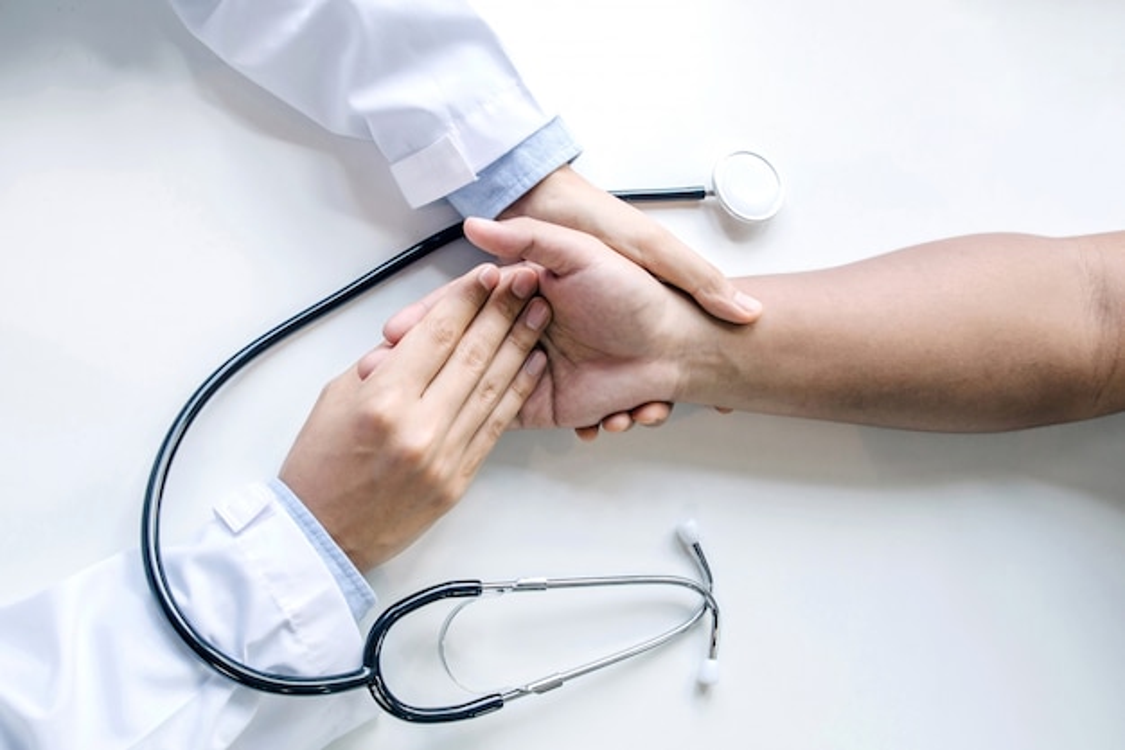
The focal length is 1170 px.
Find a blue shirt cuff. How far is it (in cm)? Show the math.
Location: (327, 553)
Opposite edges: (274, 479), (369, 610)
Apparent span = sqrt((369 - 274)^2 + (610 - 479)^2) = 162 px
Physical span ≈ 9.1 cm
Distance = focal length * physical span / apparent span = 1170 * 9.1 / 162 = 65.7 cm
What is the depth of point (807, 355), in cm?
71.7
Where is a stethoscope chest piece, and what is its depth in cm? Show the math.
Location: (748, 186)
Opposite edges: (723, 157), (773, 214)
Apparent span = sqrt((773 - 723)^2 + (214 - 157)^2) = 76 px
Physical span ≈ 4.9 cm
Distance = focal length * physical span / apparent span = 1170 * 4.9 / 76 = 75.4 cm
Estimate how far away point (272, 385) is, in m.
0.689
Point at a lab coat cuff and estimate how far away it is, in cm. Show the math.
Location: (469, 146)
Opposite edges: (403, 191), (536, 103)
Apparent span = sqrt((536 - 403)^2 + (191 - 103)^2) = 159 px
Physical span ≈ 9.6 cm
Distance = focal length * physical span / apparent span = 1170 * 9.6 / 159 = 70.6 cm
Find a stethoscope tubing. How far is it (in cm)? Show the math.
Location: (399, 608)
Opposite edges: (238, 678), (453, 225)
Apparent span = sqrt((453 - 238)^2 + (678 - 225)^2) = 501 px
Physical span ≈ 26.6 cm
Distance = focal length * physical span / apparent span = 1170 * 26.6 / 501 = 62.1 cm
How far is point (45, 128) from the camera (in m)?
0.699
